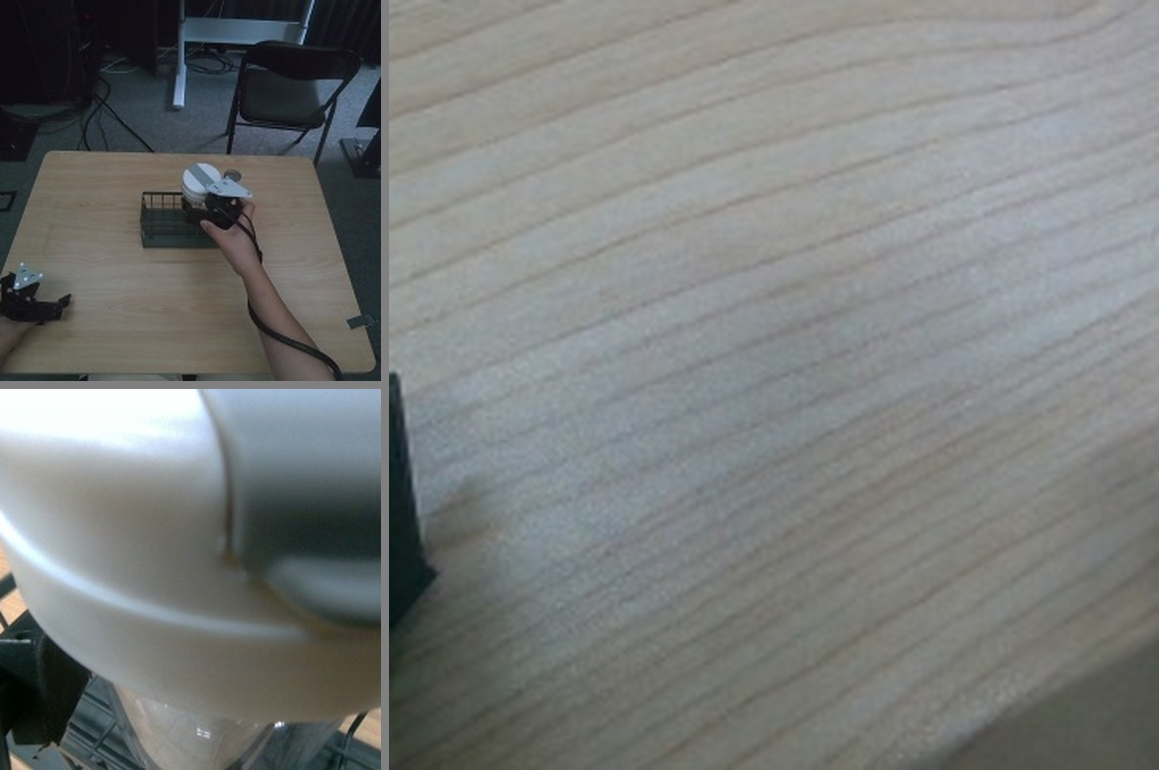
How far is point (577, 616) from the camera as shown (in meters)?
0.115

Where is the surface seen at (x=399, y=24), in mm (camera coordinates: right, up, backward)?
(-65, 62, -142)

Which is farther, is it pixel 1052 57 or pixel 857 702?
pixel 1052 57

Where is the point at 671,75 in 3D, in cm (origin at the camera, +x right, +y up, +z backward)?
(-1.8, 5.3, -14.4)

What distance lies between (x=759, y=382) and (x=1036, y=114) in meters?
0.070

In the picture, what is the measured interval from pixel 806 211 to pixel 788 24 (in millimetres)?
37

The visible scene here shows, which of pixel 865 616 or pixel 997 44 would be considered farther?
pixel 997 44

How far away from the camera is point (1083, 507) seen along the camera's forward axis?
0.127 metres

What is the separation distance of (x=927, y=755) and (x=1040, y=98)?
4.30 inches

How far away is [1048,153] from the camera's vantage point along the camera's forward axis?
147 mm

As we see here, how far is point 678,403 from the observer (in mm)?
127

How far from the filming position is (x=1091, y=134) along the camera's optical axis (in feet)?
0.489

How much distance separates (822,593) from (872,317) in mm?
44

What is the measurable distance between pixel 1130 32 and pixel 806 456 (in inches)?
3.95

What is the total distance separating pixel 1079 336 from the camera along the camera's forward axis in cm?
13.6

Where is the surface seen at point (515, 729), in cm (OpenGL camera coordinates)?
(-3.4, -4.6, -11.0)

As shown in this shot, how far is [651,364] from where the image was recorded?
0.128 meters

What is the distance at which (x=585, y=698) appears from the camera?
0.112m

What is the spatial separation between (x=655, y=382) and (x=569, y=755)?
0.053m

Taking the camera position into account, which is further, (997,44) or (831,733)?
(997,44)

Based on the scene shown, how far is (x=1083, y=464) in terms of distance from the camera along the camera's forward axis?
0.129 m
